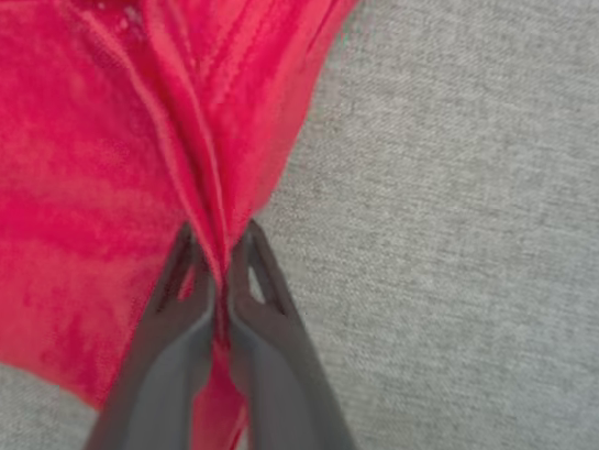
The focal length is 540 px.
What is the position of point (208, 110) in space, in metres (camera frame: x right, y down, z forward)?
(-0.021, -0.026, 0.123)

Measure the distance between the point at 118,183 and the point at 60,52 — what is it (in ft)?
0.117

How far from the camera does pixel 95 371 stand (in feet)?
0.406

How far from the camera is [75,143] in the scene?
0.122 m

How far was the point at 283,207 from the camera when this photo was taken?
13.5 centimetres

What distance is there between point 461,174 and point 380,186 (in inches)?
0.76

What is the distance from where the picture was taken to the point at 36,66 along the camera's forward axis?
0.398 ft

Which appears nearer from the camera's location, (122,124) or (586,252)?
(122,124)

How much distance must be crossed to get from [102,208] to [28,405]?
0.185 feet

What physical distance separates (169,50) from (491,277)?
93 mm

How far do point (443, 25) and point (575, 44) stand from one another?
0.032m

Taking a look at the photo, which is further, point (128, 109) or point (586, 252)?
point (586, 252)

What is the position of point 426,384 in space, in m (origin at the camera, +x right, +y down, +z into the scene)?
(0.029, 0.038, 0.140)

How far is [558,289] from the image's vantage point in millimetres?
142

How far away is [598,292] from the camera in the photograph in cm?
14.3

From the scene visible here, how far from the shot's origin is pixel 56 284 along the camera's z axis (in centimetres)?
12.3

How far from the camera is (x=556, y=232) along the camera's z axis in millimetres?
142

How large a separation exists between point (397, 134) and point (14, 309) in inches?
4.03

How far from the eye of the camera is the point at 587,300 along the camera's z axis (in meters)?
0.143

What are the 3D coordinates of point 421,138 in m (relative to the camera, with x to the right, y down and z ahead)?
(0.029, -0.021, 0.138)
